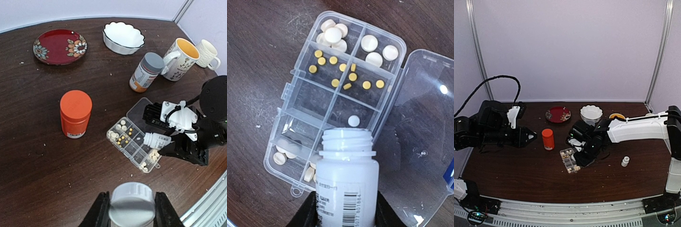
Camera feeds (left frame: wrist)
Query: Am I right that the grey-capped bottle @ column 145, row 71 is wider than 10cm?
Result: No
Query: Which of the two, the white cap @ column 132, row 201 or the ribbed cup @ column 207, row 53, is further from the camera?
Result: ribbed cup
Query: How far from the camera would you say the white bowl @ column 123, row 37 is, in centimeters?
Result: 49.6
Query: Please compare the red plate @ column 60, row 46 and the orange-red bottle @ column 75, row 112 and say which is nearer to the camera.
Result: orange-red bottle
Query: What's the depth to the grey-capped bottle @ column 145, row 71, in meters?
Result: 0.356
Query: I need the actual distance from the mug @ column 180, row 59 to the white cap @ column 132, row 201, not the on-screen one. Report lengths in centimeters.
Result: 41.7
